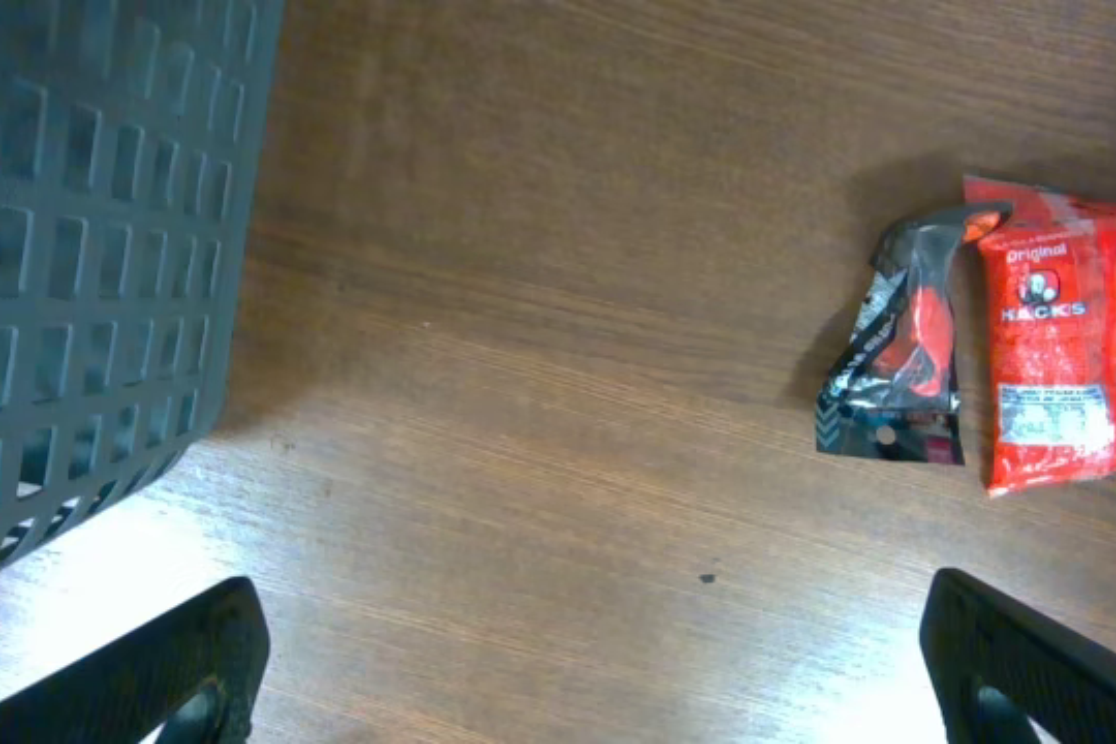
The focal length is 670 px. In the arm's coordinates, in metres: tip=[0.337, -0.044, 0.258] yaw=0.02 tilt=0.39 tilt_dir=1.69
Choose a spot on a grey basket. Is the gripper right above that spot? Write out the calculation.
Grey basket: at (104, 91)
Spot straight below the gripper: (618, 405)
Offset right in the image ~ -0.174 m
Offset up in the image ~ 0.119 m
Image right, in the arm's axes = (cos(yaw), sin(yaw)) = (cos(0.02), sin(0.02)) = (1.000, 0.020)
Image up, in the arm's axes = (-sin(yaw), cos(yaw)) = (-0.020, 1.000)
Move = offset right * image right + offset up * image up = -0.174 * (1.000, 0.020) + 0.119 * (-0.020, 1.000) = (-0.176, 0.116) m
Target = tip + move = (0.337, -0.044) + (-0.176, 0.116) = (0.161, 0.072) m
Distance to move = sqrt((-0.176)**2 + 0.116**2) = 0.211 m
Lined up (within 0.02 m)? 0.211 >= 0.02, so no
